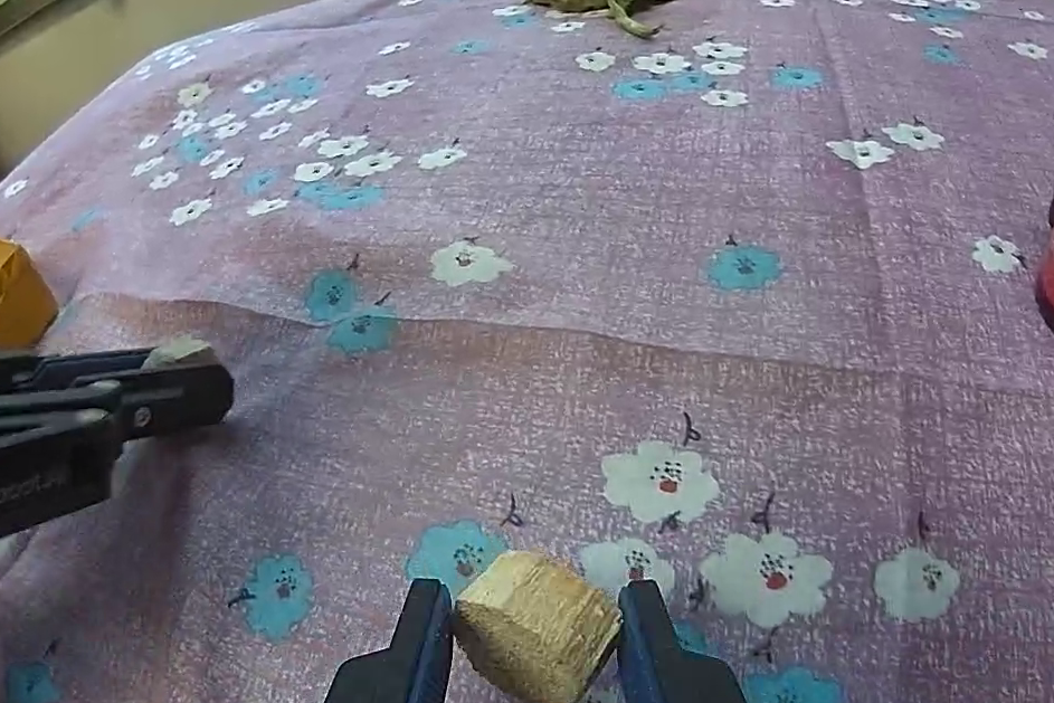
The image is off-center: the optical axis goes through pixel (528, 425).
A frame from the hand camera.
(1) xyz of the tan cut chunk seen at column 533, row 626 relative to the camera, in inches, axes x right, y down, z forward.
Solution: (0.1, 1.3, 4.2)
